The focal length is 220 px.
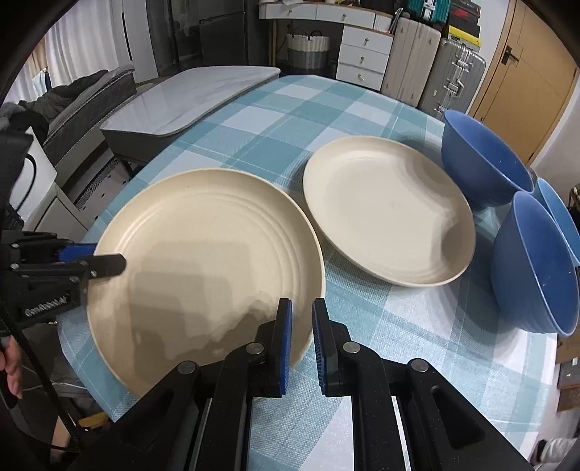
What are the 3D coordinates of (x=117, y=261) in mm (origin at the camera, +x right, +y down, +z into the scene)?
(-157, 9, 142)

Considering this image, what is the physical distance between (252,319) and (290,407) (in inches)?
2.84

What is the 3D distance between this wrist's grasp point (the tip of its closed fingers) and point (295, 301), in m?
0.03

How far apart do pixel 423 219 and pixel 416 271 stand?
67 mm

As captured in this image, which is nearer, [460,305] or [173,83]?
[460,305]

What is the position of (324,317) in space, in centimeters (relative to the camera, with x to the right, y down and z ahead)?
(1.1, 3.1, 10.1)

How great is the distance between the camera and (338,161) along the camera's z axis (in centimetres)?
23.5

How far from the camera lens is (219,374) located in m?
0.06

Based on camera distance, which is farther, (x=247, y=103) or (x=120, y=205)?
(x=247, y=103)

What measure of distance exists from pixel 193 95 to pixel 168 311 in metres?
0.72

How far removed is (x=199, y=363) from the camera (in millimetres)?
135

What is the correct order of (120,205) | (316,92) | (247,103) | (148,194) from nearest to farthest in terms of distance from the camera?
(148,194), (120,205), (247,103), (316,92)

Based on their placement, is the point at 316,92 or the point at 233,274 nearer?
the point at 233,274

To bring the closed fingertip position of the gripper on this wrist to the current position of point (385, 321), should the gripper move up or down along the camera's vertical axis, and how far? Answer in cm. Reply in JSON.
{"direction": "down", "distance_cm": 2.1}

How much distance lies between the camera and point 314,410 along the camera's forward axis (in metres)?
0.13

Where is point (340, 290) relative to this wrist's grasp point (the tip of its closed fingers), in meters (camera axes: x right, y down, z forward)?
(0.031, -0.005, 0.048)

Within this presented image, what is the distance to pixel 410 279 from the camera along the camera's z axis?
178 millimetres

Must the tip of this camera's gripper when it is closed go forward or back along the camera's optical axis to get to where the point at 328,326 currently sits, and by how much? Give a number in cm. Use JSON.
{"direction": "back", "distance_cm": 3.6}

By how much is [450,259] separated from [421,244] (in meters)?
0.04

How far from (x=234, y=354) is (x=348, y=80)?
5.896ft

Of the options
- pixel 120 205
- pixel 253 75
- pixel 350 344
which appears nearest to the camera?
pixel 350 344

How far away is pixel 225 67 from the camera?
69.6cm

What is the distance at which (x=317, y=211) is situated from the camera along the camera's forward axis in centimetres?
19.5

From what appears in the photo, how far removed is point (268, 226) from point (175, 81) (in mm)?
1012

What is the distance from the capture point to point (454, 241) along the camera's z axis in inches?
7.85

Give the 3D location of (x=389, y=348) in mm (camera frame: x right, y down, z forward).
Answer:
(71, 78, 156)

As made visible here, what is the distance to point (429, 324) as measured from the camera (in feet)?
0.54
